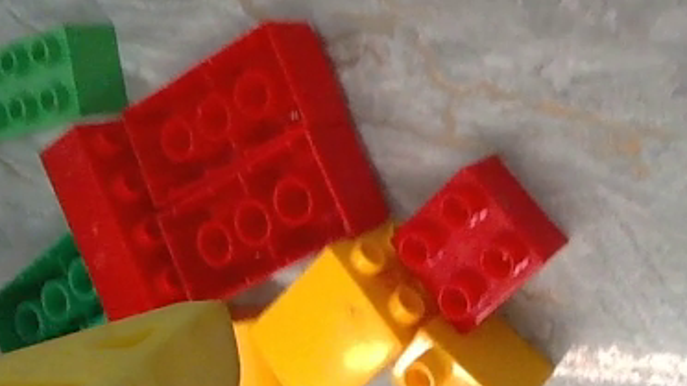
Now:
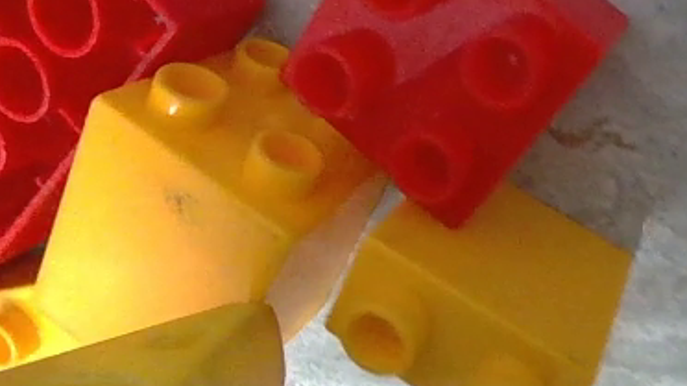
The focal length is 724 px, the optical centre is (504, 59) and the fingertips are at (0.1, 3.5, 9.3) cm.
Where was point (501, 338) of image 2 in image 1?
out of view
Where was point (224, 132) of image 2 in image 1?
[380, 280]
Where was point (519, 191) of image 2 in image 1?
[501, 321]
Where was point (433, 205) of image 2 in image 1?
[455, 321]
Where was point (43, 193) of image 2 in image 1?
[248, 285]
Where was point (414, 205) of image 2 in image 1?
[446, 320]
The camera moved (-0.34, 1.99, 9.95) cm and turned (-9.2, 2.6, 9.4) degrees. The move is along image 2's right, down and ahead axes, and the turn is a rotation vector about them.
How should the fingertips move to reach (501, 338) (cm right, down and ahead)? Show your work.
In image 1: out of view, so can't triangulate
Estimated depth ≈ 8.2 cm
Right of the camera = (x - centre x) · depth / focal length = (501 - 504) · 8.2 / 724 = 0.0 cm
Down from the camera = (y - centre y) · depth / focal length = (338 - 59) · 8.2 / 724 = 3.2 cm
Offset = (right, down, depth) - fingertips = (0.0, 3.2, 8.2) - (0.1, 3.5, 9.3) = (-0.1, -0.3, -1.1) cm
Between the fingers? yes
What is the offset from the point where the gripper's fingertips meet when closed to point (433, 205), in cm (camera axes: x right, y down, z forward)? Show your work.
In image 1: (455, 321)
Lens distortion: small, but there's too little parallax to triangulate reliably
Estimated depth ≈ 9.1 cm
Right of the camera = (x - centre x) · depth / focal length = (433 - 504) · 9.1 / 724 = -0.9 cm
Down from the camera = (y - centre y) · depth / focal length = (205 - 59) · 9.1 / 724 = 1.8 cm
Offset = (right, down, depth) - fingertips = (-0.9, 1.8, 9.1) - (0.1, 3.5, 9.3) = (-1.0, -1.7, -0.2) cm
Between the fingers? maybe
